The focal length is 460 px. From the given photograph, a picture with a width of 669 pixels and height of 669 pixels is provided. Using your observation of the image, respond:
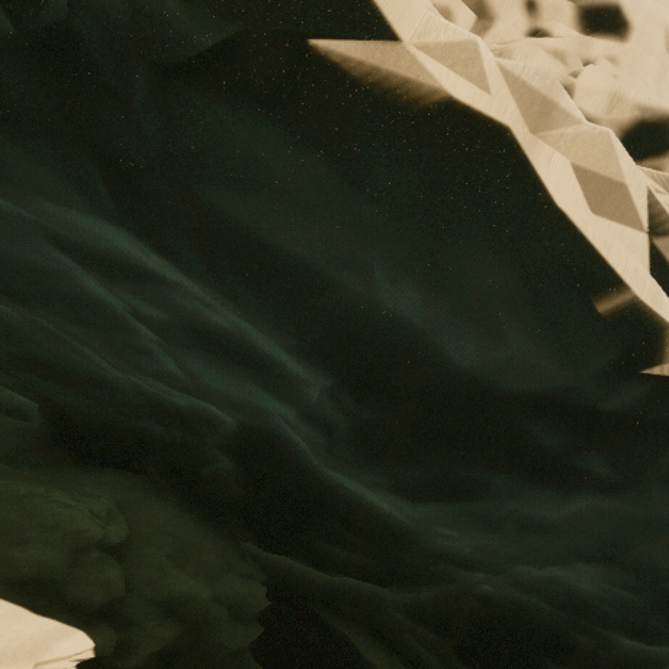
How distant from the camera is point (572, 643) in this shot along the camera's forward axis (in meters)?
9.38

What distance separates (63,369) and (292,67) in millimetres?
8178

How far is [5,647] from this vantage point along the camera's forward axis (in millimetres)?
4927

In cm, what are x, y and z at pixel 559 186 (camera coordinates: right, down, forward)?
(181, -119, 351)

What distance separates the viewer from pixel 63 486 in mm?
9110

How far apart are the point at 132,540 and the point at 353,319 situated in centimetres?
575

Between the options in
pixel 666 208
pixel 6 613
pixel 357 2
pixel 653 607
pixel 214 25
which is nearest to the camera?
pixel 357 2

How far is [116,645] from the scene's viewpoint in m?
6.02

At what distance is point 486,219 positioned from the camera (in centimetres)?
357

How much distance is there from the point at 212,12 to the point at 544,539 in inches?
307

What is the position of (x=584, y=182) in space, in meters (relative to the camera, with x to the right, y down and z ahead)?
(2.20, -1.35, 3.84)

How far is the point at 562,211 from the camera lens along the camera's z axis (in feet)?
11.5

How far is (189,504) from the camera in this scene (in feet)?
34.6

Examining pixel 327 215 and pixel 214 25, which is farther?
pixel 327 215

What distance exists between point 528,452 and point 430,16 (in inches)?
181

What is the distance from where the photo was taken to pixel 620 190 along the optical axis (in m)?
4.02

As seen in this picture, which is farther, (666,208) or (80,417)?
(80,417)

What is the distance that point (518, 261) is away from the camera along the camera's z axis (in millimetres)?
3897

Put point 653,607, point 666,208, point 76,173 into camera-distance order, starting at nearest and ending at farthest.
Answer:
point 76,173 < point 666,208 < point 653,607

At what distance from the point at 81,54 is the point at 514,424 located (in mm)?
5357

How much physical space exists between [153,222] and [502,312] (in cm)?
331

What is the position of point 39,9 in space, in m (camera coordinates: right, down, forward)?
(-1.93, -2.15, 3.00)
